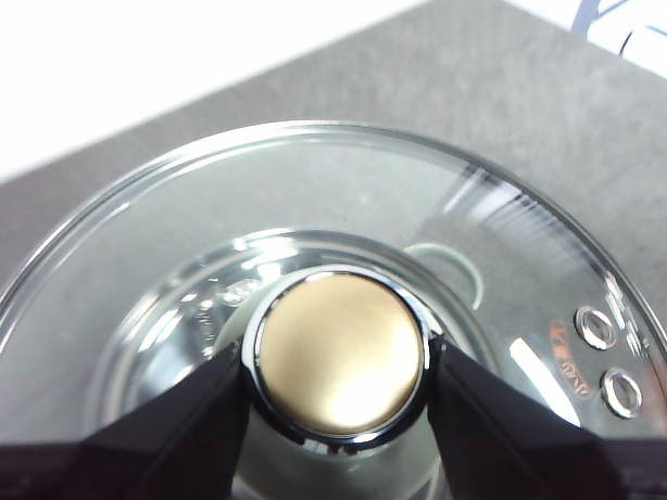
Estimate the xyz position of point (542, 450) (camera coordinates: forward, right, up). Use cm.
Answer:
(7.3, 3.1, -3.0)

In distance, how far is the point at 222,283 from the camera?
0.619 feet

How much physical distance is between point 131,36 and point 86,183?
175mm

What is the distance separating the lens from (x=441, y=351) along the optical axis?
115mm

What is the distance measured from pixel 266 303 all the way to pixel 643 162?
2.249ft

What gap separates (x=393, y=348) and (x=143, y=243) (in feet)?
0.419

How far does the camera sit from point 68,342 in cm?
18.7

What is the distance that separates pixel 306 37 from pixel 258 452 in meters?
0.736

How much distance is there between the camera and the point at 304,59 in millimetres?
755

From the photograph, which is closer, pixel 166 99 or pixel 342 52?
pixel 166 99

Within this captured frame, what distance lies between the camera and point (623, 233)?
1.845 feet

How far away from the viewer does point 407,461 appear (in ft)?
0.402

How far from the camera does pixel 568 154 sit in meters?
0.645

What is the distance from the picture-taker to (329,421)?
0.324 feet

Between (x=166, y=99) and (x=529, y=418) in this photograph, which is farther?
(x=166, y=99)

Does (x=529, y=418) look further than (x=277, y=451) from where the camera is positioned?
No

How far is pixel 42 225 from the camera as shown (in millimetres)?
533

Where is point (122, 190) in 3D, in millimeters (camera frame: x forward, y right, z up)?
(189, -80, 23)

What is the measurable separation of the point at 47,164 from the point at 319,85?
36.9cm

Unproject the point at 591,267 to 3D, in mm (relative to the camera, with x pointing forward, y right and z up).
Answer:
(197, 103, -7)

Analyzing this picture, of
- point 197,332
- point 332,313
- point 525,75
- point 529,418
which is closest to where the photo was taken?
point 529,418

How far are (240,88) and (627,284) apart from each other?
0.617 m

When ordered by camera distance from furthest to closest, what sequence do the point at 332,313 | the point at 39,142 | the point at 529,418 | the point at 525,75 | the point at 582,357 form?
the point at 525,75 → the point at 39,142 → the point at 582,357 → the point at 332,313 → the point at 529,418
